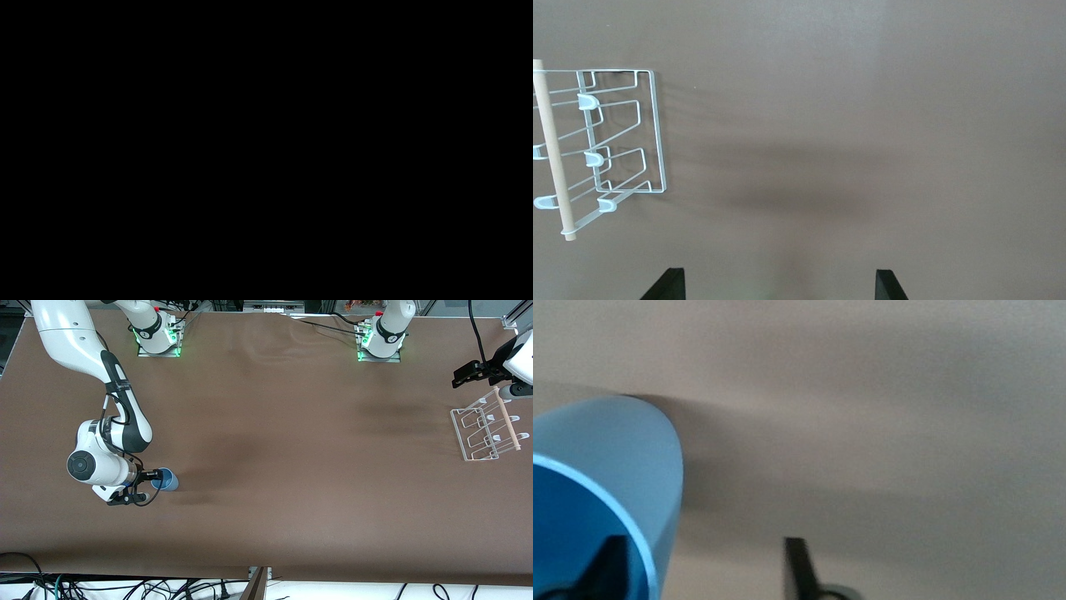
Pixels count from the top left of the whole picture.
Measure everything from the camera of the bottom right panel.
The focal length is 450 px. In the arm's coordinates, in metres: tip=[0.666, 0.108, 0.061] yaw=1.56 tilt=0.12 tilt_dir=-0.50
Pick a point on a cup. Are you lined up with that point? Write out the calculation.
Cup: at (540, 512)
Going straight down, the gripper lands at: (722, 488)
Offset right in the image: about -0.071 m
Offset up in the image: about 0.008 m, ignoring height (the point only appears below the landing spot because of the viewpoint)
Image right, in the arm's axes = (cos(yaw), sin(yaw)) = (cos(1.56), sin(1.56)) = (0.011, 1.000)
Image up, in the arm's axes = (-sin(yaw), cos(yaw)) = (-1.000, 0.011)
Move = offset right * image right + offset up * image up = -0.071 * (0.011, 1.000) + 0.008 * (-1.000, 0.011) = (-0.009, -0.071) m
Goal = tip + move = (0.666, 0.108) + (-0.009, -0.071) = (0.657, 0.037) m
Length of the move = sqrt((-0.009)^2 + (-0.071)^2) = 0.072 m
Lined up (within 0.02 m)? 0.072 >= 0.02, so no
